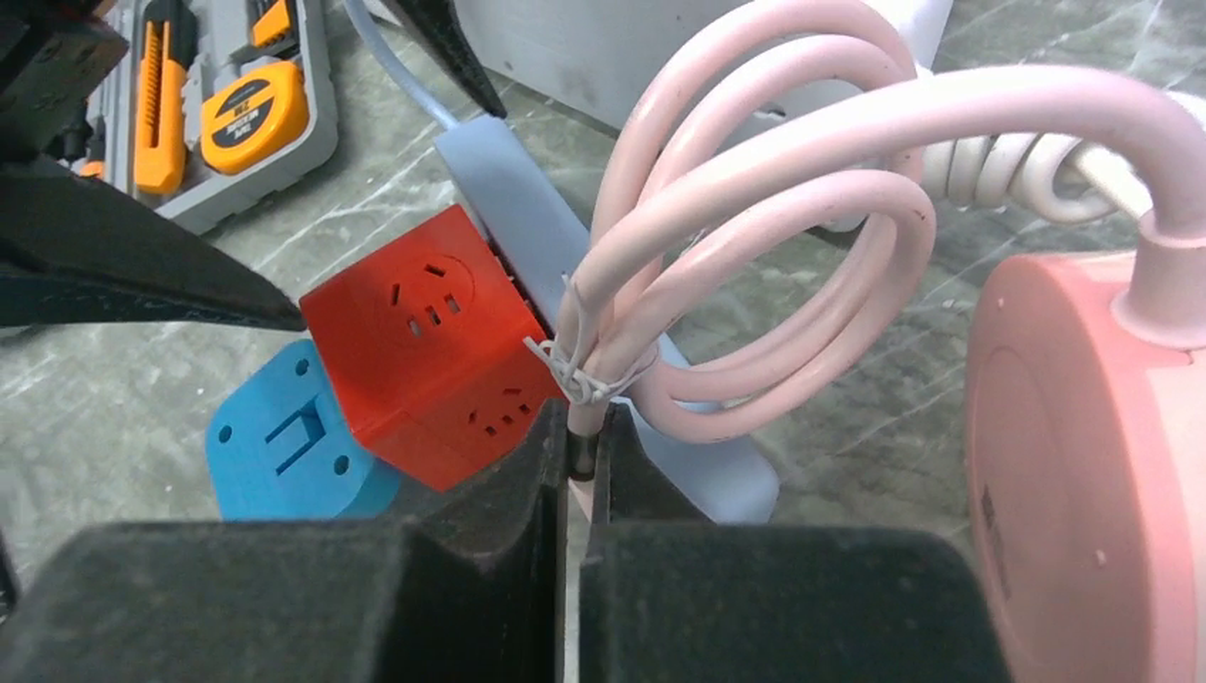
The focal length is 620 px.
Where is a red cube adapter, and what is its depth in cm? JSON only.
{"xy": [420, 319], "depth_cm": 17.5}
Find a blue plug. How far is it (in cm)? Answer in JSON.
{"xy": [295, 470], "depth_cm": 19.0}
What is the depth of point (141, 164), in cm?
31.7
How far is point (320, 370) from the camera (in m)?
0.198
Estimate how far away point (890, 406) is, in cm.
19.1
